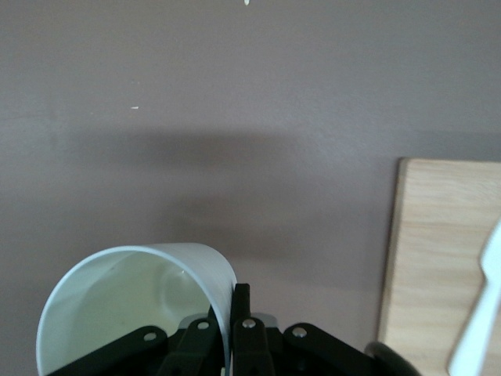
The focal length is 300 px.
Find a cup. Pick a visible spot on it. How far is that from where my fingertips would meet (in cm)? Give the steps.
Where the fingertips would meet: at (232, 299), depth ≈ 16.4 cm
Cup: at (127, 287), depth ≈ 18.2 cm
Ahead = object depth − fingertip depth = 18.2 − 16.4 = 1.8 cm
Right of the fingertips ≈ -6.4 cm
Down from the fingertips ≈ 0.0 cm
Straight-line distance = √(ahead² + right² + down²) = √(1.8² + (-6.4)² + 0.0²) = 6.6 cm
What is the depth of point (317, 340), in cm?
10.5
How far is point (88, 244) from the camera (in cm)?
27.8
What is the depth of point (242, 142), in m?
0.258
